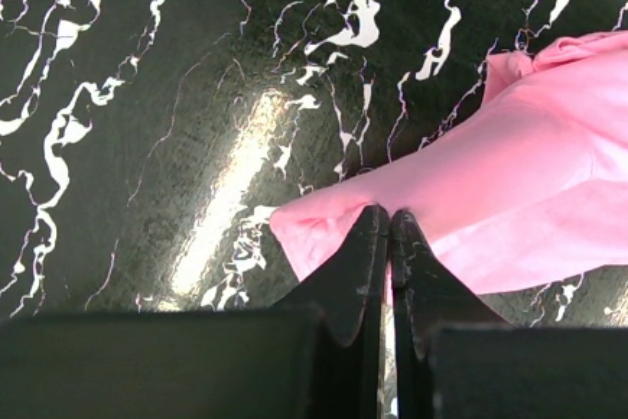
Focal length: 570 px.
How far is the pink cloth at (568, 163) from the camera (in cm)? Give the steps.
Real size ≈ 14.8 cm
Edge pixels: (557, 40), (578, 272)
Apparent size = √((578 − 557)² + (272 − 40)²) = 233 px
Depth = focal length × real size ÷ apparent size = 570 × 14.8 ÷ 233 = 36.2 cm
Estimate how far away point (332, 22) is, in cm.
36.2
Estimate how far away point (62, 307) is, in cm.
36.9
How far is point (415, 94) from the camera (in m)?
0.37
